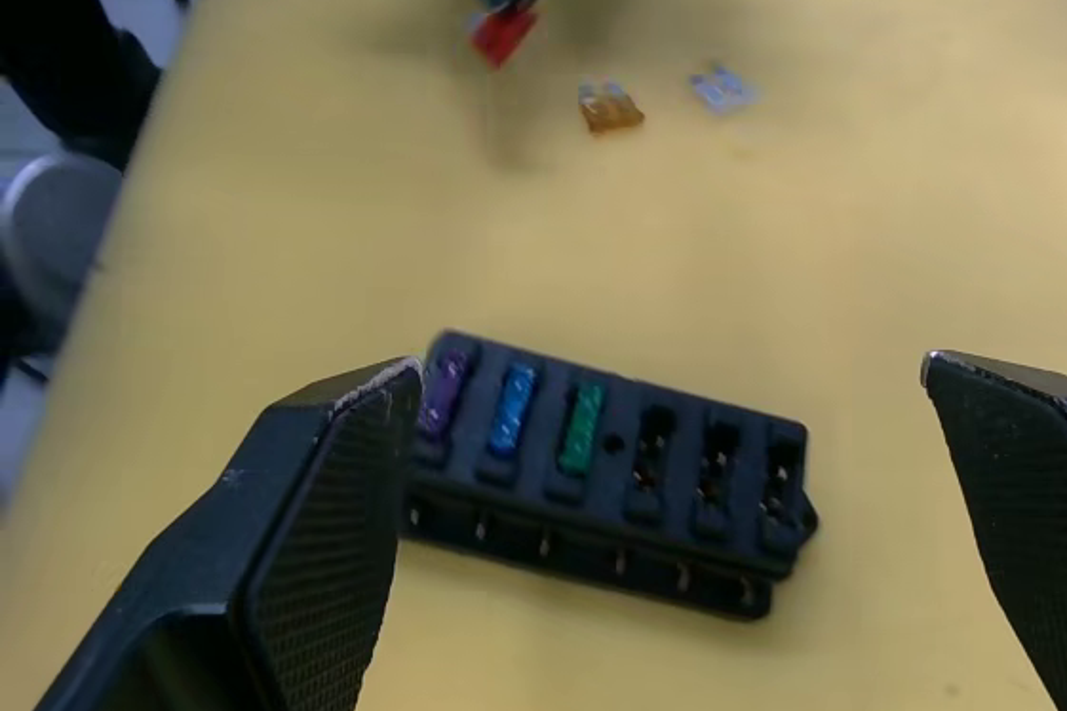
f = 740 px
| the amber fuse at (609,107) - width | 1.8 cm |
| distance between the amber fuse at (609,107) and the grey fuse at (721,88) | 4.5 cm |
